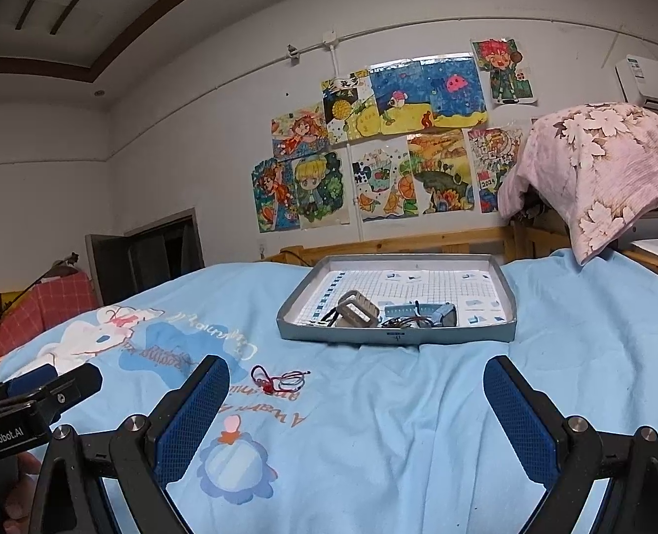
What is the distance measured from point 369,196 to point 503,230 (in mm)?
607

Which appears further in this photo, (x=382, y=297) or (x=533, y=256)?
(x=533, y=256)

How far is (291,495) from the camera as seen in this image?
155 mm

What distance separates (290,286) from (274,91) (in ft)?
4.22

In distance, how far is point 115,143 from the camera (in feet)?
6.54

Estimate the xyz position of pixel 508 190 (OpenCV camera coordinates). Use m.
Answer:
(0.659, -0.290, 0.960)

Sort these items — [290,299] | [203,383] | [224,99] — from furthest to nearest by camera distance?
[224,99] → [290,299] → [203,383]

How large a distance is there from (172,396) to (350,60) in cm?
155.6

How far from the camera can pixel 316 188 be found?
1.41 metres

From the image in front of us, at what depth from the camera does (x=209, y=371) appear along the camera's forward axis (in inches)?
3.63

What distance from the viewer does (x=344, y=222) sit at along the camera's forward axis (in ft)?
4.57

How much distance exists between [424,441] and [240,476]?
0.469 feet

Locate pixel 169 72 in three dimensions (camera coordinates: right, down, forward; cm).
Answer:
(-118.5, -140.0, 164.3)

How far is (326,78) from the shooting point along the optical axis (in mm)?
1286

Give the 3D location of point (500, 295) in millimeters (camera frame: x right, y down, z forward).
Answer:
(275, 45, 433)

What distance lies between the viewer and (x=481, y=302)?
0.44 meters

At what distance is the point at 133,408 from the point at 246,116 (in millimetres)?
1582

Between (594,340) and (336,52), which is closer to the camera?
(594,340)

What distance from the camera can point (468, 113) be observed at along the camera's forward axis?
1094mm

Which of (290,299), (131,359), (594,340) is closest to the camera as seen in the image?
(594,340)

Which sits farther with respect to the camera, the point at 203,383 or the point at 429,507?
the point at 429,507

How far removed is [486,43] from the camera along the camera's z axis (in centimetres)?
97.5

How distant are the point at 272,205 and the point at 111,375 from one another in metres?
1.30
